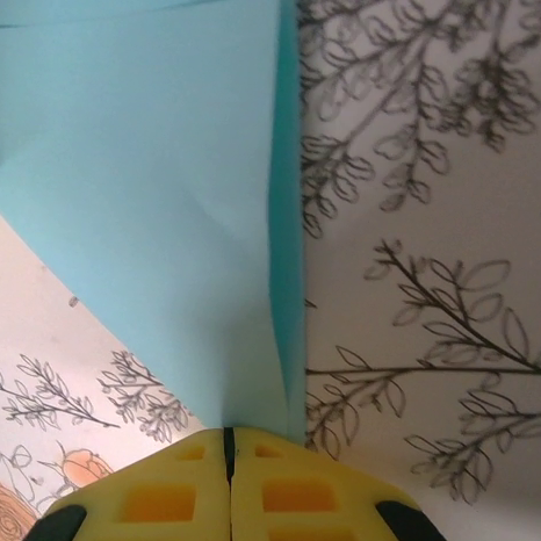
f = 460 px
Prompt: Verify: TCP axis passes within 1.4 in of the paper located at (150, 186).
Response: no

Prompt: How far forward of the tool tip is the paper located at (150, 186), along the tool axis?
Response: about 0.3 in

